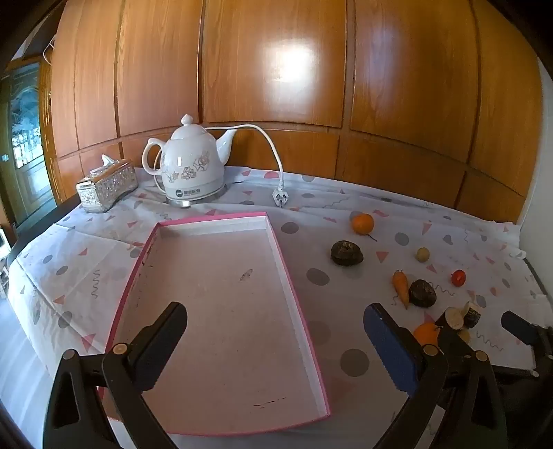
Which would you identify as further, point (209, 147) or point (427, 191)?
point (427, 191)

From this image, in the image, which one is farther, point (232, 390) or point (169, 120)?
point (169, 120)

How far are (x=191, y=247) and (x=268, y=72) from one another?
0.44 metres

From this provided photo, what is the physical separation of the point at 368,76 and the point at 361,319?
504 mm

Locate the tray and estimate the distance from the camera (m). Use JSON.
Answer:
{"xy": [294, 304], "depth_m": 0.198}

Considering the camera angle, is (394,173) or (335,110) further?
(394,173)

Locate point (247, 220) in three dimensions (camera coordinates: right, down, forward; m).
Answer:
(-0.043, -0.031, 0.337)

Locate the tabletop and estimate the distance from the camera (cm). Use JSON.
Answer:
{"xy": [311, 200], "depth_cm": 45.4}

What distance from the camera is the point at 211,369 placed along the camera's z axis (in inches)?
6.23

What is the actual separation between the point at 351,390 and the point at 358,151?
1.624 feet

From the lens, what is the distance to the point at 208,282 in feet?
0.81

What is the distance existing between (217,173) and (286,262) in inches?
10.73

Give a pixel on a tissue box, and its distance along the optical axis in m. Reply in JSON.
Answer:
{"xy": [106, 186], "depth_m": 0.414}

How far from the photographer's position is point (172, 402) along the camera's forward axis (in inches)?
4.91

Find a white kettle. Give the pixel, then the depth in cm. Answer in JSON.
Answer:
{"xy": [192, 165], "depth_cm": 38.6}

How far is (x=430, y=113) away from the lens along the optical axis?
34.7cm

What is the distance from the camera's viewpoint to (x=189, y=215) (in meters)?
0.38

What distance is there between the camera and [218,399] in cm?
13.5

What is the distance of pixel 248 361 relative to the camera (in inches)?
6.62

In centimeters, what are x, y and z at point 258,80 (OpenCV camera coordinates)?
(-4.0, -38.9, 40.9)

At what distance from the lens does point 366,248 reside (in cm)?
32.5
